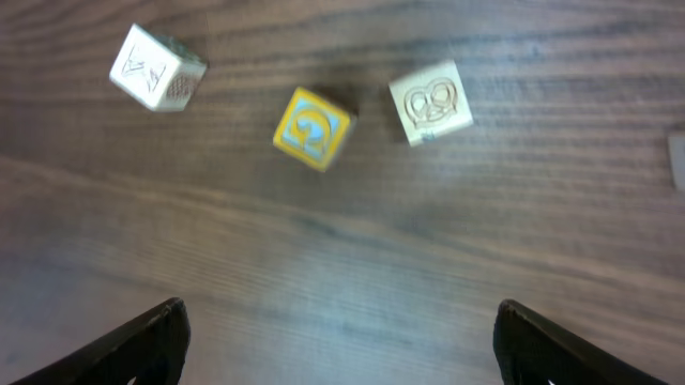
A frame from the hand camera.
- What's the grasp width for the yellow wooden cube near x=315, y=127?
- about 1.2in
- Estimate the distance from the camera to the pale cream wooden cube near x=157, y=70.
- about 6.8in
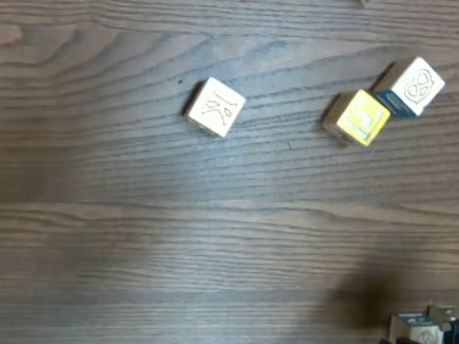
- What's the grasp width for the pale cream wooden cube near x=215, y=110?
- about 1.2in
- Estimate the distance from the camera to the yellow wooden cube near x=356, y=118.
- about 12.9in
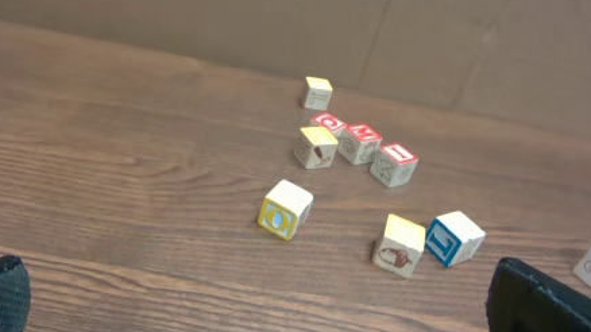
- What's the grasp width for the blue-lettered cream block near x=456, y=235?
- about 1.6in
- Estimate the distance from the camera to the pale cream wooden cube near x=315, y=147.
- about 16.4in
